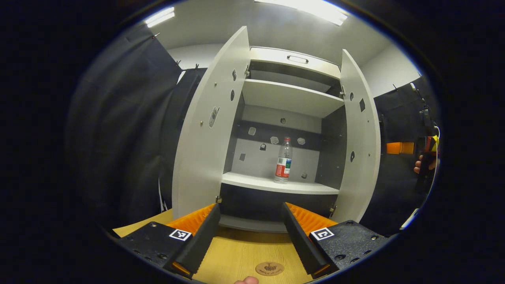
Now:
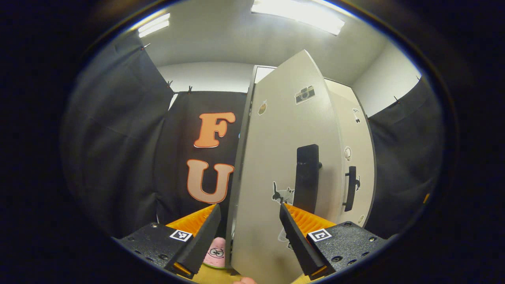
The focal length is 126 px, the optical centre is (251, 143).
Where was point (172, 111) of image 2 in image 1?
[180, 85]
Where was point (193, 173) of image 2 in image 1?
hidden
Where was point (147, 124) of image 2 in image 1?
[158, 95]
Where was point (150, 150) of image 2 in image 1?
[159, 118]
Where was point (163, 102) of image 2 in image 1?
[172, 78]
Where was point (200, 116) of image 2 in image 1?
hidden
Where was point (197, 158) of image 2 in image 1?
hidden
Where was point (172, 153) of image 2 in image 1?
[178, 120]
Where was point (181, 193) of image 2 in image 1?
hidden
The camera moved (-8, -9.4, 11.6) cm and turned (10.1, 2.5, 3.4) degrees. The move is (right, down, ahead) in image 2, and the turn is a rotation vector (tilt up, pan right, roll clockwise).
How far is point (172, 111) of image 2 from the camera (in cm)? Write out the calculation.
Match in image 1: (180, 85)
Lens distortion: too large to triangulate
Depth by eye ≈ 83.5 cm
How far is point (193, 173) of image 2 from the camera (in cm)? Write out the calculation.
Match in image 1: hidden, so can't triangulate
Depth by eye ≈ 76.1 cm
